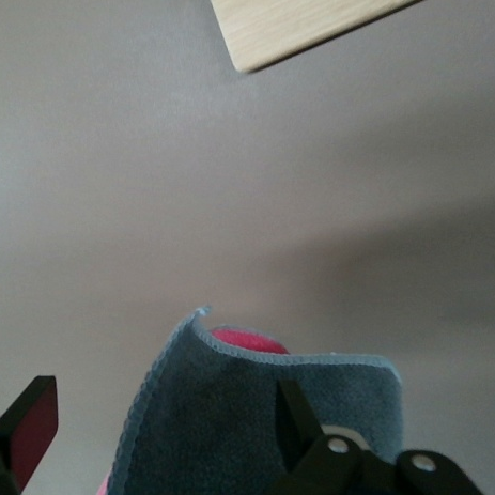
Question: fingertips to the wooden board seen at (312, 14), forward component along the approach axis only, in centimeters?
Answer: I'd say 11 centimeters.

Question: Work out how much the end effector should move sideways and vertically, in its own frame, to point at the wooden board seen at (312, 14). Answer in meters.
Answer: Shift 0.08 meters to the right and 0.19 meters up.

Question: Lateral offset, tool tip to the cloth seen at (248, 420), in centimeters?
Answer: From here, 3 centimeters to the right.

